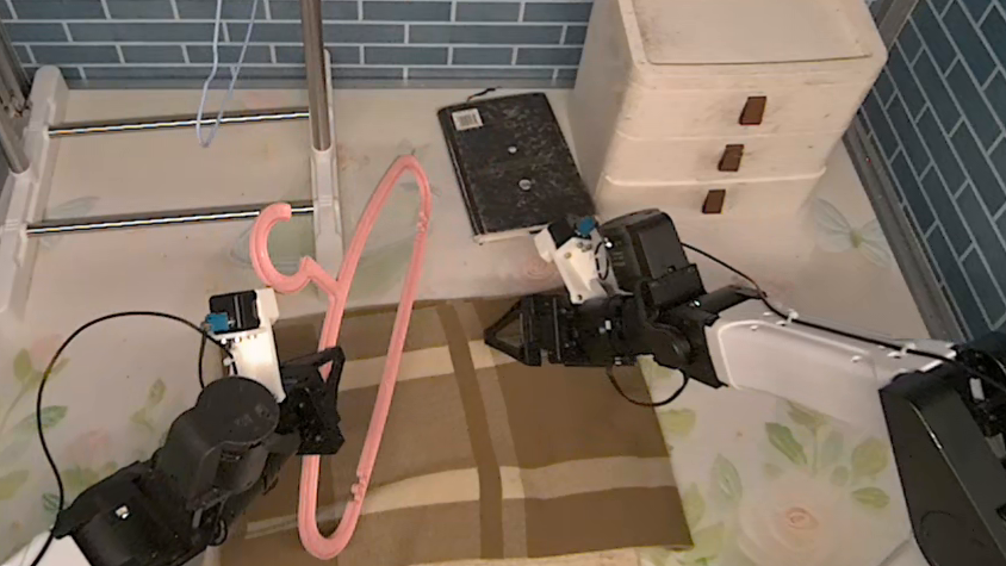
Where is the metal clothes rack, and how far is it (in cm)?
(29, 122), 113.2 cm
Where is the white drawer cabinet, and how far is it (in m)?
(722, 75), 0.904 m
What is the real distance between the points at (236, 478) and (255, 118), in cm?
65.7
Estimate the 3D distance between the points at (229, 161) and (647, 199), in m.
0.528
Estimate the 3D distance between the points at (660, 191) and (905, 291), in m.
0.310
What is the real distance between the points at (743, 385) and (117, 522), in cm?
45.5
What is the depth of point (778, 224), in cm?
108.4
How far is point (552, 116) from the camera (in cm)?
118.3
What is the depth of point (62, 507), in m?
0.575
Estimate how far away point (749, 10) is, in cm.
97.8
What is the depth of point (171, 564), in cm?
57.8
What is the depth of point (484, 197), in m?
1.091
